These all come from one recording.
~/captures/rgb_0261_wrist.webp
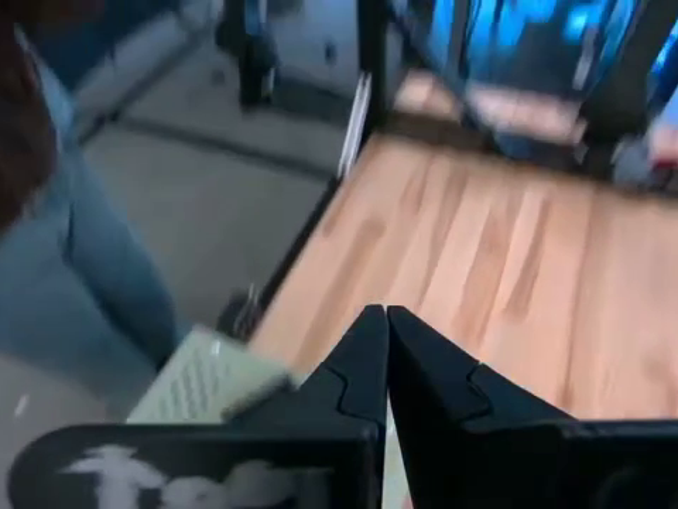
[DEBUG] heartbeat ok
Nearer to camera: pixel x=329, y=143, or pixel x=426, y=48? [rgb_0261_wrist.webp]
That's pixel x=426, y=48.

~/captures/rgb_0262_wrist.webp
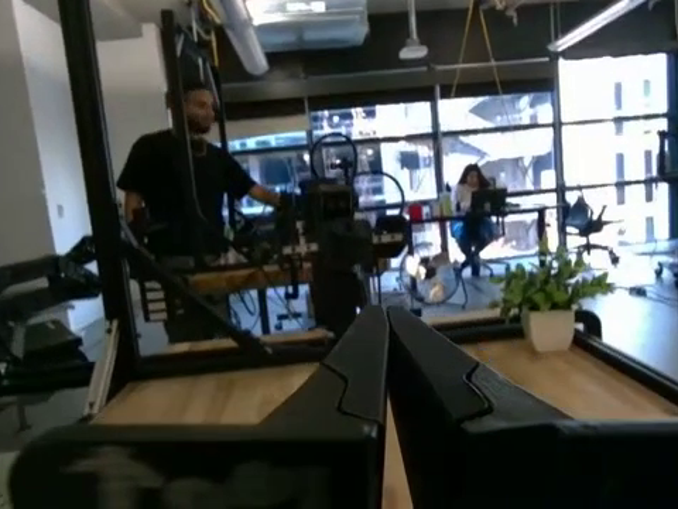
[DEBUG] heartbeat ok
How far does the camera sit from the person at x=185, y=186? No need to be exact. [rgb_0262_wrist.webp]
81 in, roughly.

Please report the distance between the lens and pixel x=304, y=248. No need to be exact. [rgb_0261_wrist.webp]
Maybe 27 in.

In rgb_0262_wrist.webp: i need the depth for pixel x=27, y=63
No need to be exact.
The camera is 138 in from pixel x=27, y=63.

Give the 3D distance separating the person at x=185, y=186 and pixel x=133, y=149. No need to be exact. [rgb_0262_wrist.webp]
I get 13 in.

